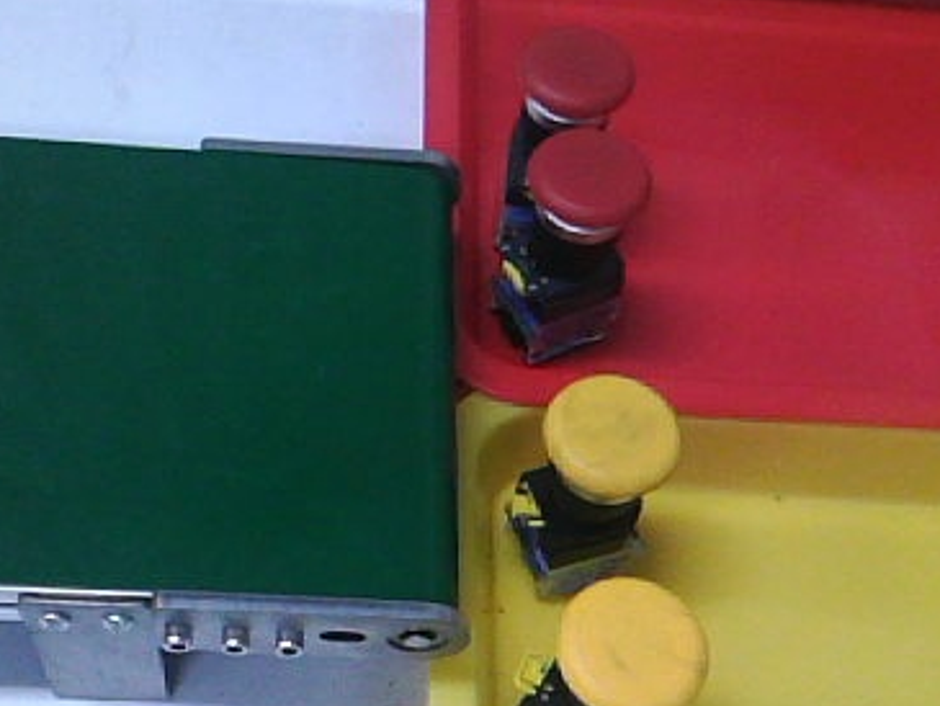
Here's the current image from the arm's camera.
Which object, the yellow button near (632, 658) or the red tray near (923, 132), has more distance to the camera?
red tray
